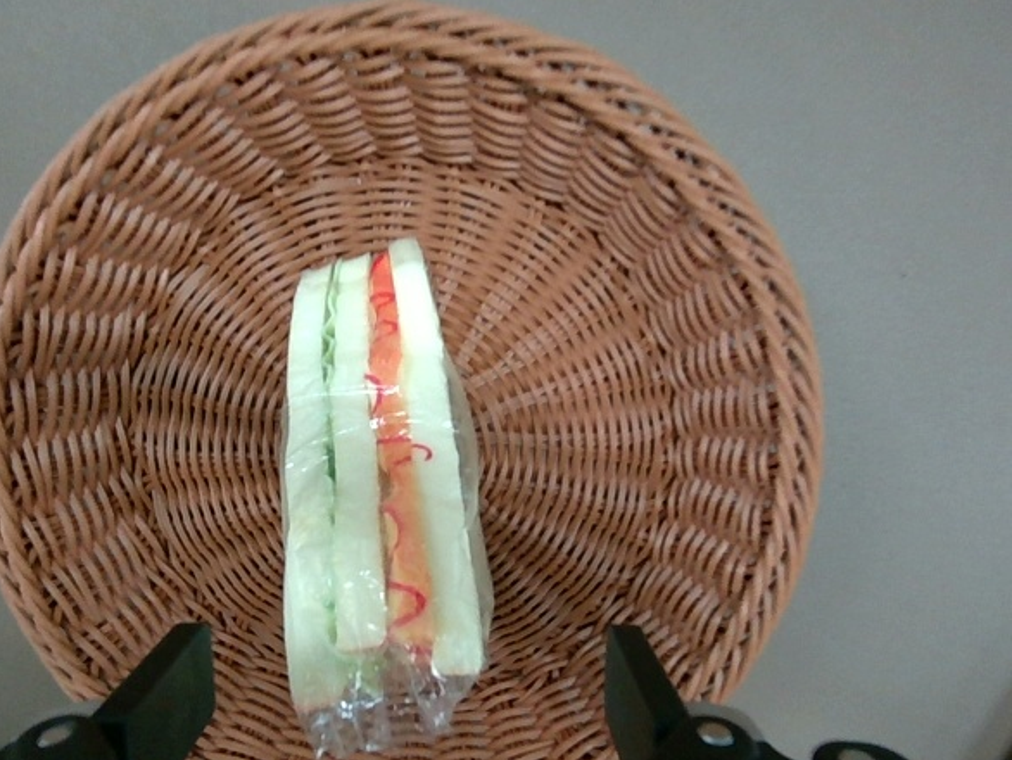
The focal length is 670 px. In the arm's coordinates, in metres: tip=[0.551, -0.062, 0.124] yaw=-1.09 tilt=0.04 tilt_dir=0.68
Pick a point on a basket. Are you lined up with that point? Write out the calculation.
Basket: pixel (626, 325)
Where the gripper would land: (414, 636)
Gap right in the image ≈ 0.076 m
Gap up in the image ≈ 0.076 m
Image right, in the arm's axes = (cos(yaw), sin(yaw)) = (cos(-1.09), sin(-1.09)) = (0.462, -0.887)
Image up, in the arm's axes = (-sin(yaw), cos(yaw)) = (0.887, 0.462)
Move = gap right * image right + gap up * image up = 0.076 * (0.462, -0.887) + 0.076 * (0.887, 0.462) = (0.103, -0.032) m
Target = tip + move = (0.551, -0.062) + (0.103, -0.032) = (0.654, -0.094) m
Length of the move = sqrt(0.103^2 + (-0.032)^2) = 0.108 m
Lined up (within 0.02 m)? 0.108 >= 0.02, so no
